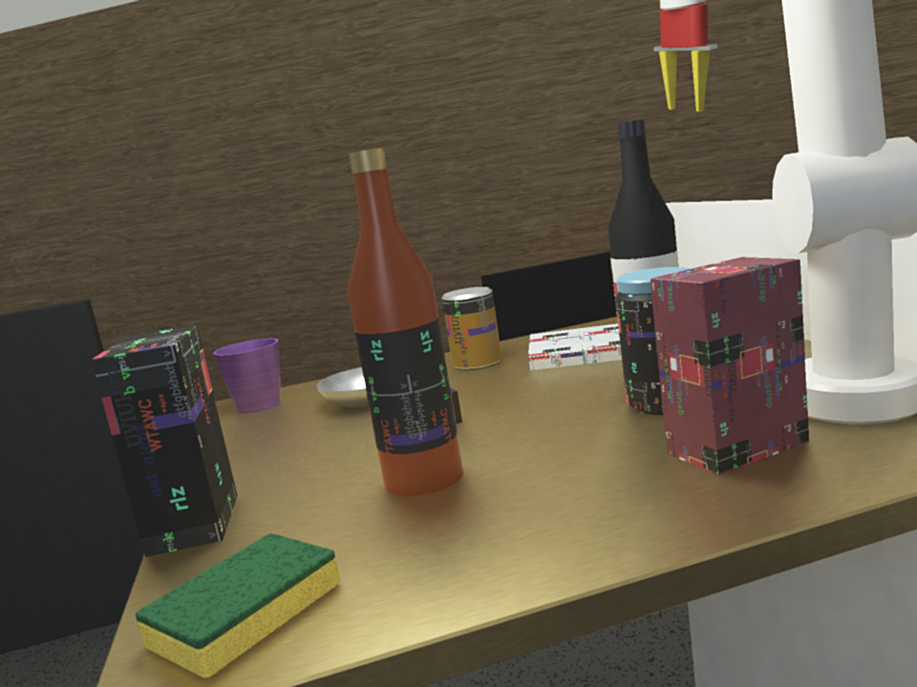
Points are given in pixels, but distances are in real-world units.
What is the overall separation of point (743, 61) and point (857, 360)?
3468 millimetres

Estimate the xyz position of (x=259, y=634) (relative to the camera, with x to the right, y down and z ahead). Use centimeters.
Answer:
(-12.6, 18.4, 45.0)

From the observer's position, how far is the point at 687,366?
23.04 inches

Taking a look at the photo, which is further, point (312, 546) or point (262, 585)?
point (312, 546)

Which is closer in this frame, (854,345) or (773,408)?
(773,408)

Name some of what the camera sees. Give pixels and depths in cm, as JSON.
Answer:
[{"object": "box", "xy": [167, 438], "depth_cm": 58.0}, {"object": "can", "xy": [472, 328], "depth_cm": 101.0}]

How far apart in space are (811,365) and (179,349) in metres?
0.591

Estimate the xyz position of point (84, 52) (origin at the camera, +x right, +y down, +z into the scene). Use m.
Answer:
(-2.225, -1.736, 4.235)

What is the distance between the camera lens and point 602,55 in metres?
3.719

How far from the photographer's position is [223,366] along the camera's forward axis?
3.183 feet

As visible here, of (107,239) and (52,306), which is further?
(107,239)

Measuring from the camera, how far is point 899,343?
78.1 centimetres

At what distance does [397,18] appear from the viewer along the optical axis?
3.862 meters

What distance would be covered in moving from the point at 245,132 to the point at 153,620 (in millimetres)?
4121

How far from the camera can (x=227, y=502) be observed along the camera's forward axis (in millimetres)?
649

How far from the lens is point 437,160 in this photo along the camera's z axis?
4.007 metres

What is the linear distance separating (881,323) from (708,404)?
199 millimetres

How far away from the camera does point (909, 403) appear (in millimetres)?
628
